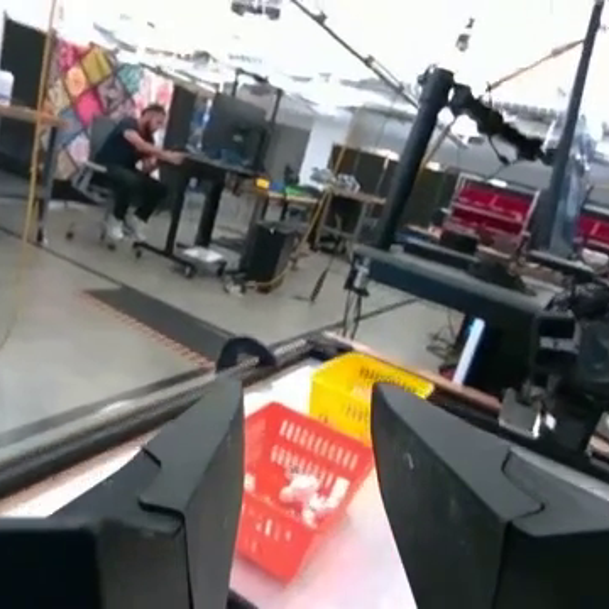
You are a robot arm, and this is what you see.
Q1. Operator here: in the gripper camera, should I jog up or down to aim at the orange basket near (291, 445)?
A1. Down

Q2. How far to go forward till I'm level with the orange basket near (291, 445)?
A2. Roughly 0.330 meters

